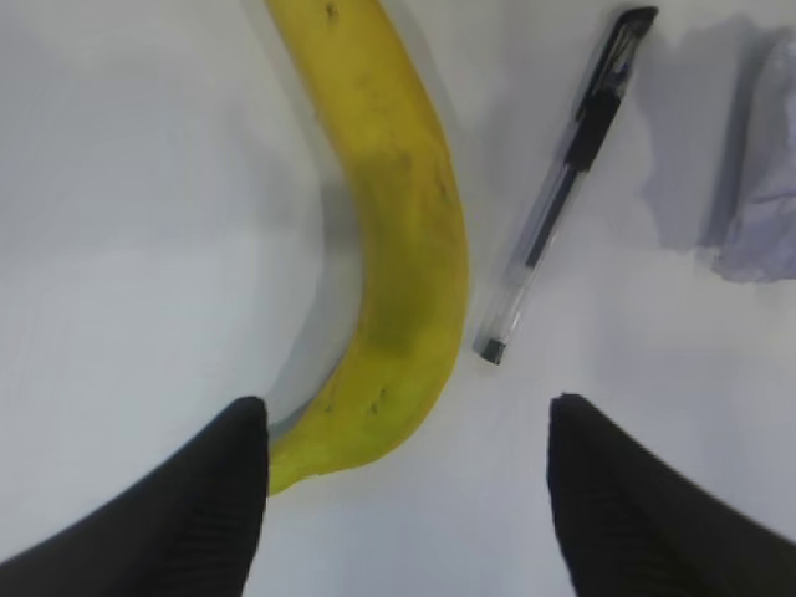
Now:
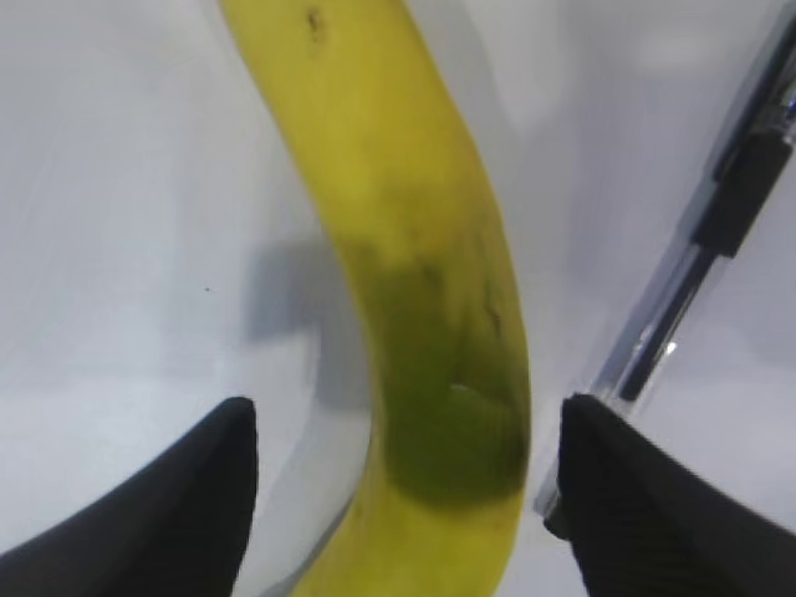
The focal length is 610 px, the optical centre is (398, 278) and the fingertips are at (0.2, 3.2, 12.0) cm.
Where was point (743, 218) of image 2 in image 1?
[593, 144]
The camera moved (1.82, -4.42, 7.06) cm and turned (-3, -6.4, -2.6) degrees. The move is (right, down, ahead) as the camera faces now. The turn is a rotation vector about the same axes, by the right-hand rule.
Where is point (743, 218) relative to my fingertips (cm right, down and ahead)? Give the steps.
Same point in image 1: (593, 144)
Lens distortion: small
Without the rotation = (593, 144) rotated by (3, 6.4, 2.6) degrees = (681, 114)
Shift in y = 114 − 218 = -104 px
Pixels from centre = 114 − 278 = -164 px
Depth = (focal length × move down − pixels from centre × move ahead) ÷ shift = (610 × (-4.42) − (-164) × 7.06) ÷ (-104) = (-2696.2 − (-1157.84)) ÷ (-104) = -1538.36 ÷ (-104) = 14.8 cm
Right of the camera = (x − centre x) × depth ÷ focal length = (743 − 398) × 14.8 ÷ 610 = 8.4 cm
Down from the camera = (y − centre y) × depth ÷ focal length = (218 − 278) × 14.8 ÷ 610 = -1.5 cm
Offset = (right, down, depth) − fingertips = (8.4, -1.5, 14.8) − (0.2, 3.2, 12.0) = (8.2, -4.7, 2.8) cm
Between the fingers? no
